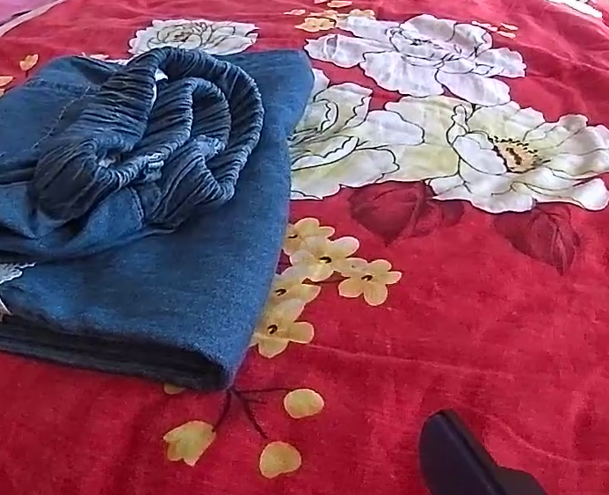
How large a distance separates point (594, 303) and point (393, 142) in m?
0.146

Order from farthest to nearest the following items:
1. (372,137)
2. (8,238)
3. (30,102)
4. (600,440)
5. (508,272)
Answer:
(372,137)
(30,102)
(508,272)
(8,238)
(600,440)

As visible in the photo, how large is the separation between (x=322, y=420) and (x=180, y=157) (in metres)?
0.113

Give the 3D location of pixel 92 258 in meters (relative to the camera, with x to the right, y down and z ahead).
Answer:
(-0.087, 0.004, 0.210)

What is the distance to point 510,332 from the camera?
192 mm

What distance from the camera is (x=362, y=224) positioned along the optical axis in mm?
231

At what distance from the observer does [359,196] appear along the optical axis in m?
0.252

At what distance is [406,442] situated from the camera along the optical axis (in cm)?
16.2

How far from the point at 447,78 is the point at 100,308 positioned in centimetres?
28.9

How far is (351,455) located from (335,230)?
0.324ft

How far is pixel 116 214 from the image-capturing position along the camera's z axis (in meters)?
0.199

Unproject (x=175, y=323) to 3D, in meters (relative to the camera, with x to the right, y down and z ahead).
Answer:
(-0.042, 0.025, 0.174)

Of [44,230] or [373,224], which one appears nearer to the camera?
[44,230]

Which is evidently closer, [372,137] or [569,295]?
[569,295]

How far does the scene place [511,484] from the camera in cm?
8.3

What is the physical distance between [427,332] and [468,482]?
0.105 meters

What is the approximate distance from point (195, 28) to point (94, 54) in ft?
0.292

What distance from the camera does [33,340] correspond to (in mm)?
191

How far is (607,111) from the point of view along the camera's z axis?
1.066ft

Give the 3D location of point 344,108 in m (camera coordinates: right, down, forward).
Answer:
(0.026, -0.085, 0.327)

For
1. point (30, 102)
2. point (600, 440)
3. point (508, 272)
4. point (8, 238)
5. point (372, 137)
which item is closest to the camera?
point (600, 440)

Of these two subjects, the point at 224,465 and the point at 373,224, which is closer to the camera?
the point at 224,465

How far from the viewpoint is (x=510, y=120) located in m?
0.324
